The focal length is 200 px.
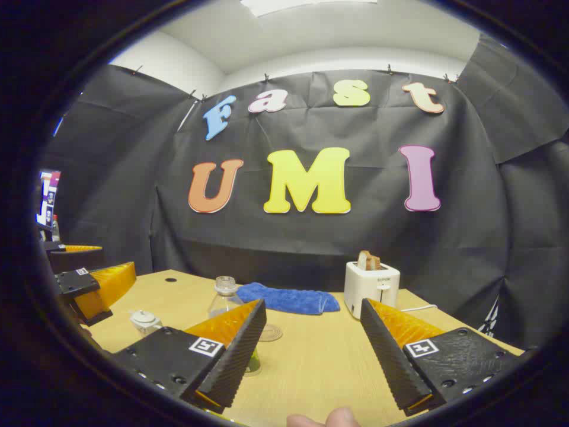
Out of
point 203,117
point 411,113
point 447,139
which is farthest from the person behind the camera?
point 203,117

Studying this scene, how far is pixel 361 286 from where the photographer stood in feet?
1.238

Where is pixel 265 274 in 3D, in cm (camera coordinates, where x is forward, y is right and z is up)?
(67.3, -7.8, -25.3)

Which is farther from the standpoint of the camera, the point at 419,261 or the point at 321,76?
the point at 321,76

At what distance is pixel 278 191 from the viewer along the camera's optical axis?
0.712 m

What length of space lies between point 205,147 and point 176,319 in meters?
0.927

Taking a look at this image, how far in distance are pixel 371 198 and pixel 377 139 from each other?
28.1cm

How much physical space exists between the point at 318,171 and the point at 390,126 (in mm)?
371

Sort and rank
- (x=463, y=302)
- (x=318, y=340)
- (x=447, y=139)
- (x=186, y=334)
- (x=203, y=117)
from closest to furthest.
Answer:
(x=186, y=334) → (x=318, y=340) → (x=463, y=302) → (x=447, y=139) → (x=203, y=117)

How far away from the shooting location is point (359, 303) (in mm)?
375

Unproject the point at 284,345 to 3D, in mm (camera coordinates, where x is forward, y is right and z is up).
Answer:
(292, -15, -293)

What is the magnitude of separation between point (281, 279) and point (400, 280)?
0.424 metres

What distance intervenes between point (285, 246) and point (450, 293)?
635 millimetres

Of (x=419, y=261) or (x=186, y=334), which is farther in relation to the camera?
(x=419, y=261)

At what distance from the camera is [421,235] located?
490 mm

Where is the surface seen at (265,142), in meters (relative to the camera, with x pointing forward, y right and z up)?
(0.795, -0.093, 0.356)

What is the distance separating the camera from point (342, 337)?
12.08 inches

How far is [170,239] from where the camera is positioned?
894 mm

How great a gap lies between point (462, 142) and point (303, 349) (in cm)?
93.3

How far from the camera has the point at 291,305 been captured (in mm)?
473

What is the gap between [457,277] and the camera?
0.407m

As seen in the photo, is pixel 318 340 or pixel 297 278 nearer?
pixel 318 340

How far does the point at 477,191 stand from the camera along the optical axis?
0.408 meters
